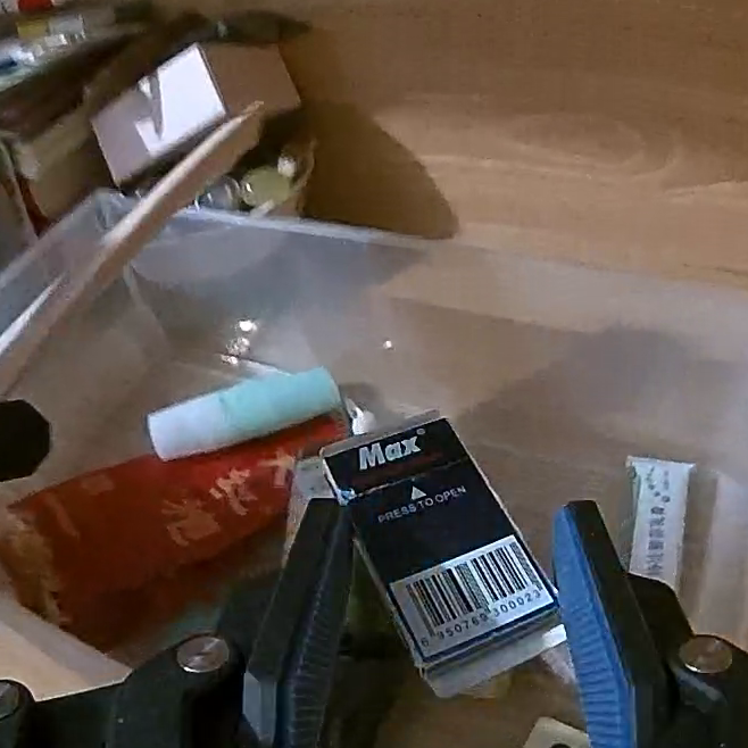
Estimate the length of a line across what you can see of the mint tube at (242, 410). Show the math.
True span ≈ 7.3 cm
Edge pixels: (148, 438), (335, 383)
Span in pixels = √((335 - 148)² + (438 - 383)²) = 195 px
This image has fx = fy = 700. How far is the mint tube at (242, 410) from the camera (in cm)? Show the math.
Depth = focal length · true span / span in pixels = 700 · 7.3 / 195 = 26.2 cm
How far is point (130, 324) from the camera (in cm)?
28.6
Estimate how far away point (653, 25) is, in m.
0.264
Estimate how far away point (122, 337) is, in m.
0.281
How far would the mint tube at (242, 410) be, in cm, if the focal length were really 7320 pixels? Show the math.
Depth = focal length · true span / span in pixels = 7320 · 7.3 / 195 = 274.0 cm
